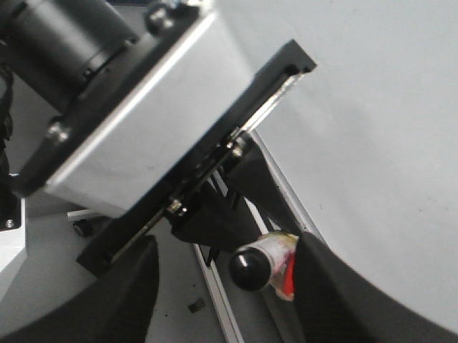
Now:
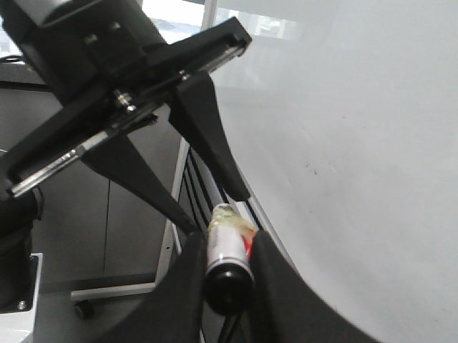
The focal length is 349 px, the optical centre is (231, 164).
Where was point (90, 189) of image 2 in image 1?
hidden
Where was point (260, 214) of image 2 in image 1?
hidden
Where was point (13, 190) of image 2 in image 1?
moved
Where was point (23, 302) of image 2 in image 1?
[10, 221]
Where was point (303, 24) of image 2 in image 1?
out of view
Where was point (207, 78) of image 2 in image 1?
moved
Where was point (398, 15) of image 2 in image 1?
out of view
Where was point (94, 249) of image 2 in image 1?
hidden
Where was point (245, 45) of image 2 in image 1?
moved
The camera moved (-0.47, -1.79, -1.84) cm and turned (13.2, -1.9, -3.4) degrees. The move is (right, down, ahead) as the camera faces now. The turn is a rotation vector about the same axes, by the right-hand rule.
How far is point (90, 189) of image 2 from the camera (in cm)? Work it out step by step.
Match in image 1: hidden, so can't triangulate
Estimated depth ≈ 99.6 cm
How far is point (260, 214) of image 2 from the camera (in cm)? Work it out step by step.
Match in image 1: hidden, so can't triangulate
Estimated depth ≈ 51.1 cm
